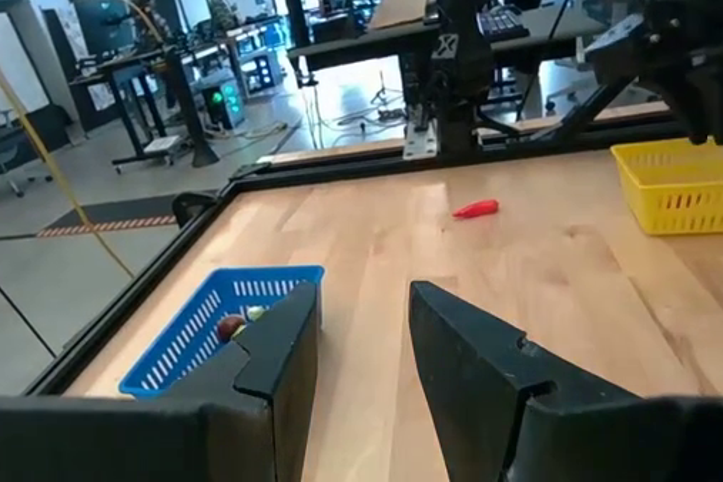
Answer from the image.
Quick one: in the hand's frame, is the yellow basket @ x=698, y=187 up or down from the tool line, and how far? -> down 45mm
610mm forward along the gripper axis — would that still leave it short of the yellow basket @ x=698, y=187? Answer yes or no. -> no
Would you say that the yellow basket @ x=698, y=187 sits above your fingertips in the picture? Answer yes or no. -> yes
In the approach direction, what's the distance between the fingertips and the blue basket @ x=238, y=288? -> 292mm
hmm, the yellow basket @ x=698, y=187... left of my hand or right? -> right
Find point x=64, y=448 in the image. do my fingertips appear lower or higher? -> higher
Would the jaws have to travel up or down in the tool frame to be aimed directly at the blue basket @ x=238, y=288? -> down
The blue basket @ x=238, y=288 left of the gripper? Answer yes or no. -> yes
